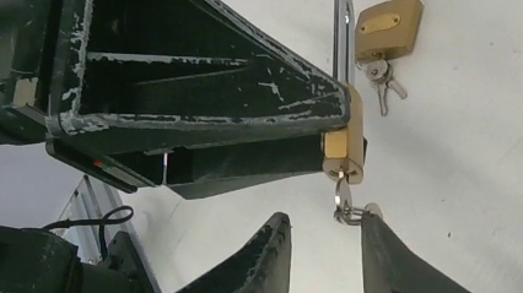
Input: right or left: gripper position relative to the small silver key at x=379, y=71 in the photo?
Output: left
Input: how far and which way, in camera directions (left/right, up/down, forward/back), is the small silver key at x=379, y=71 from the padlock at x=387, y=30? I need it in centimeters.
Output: 0.6 to the left, 3.2 down, 0.1 back
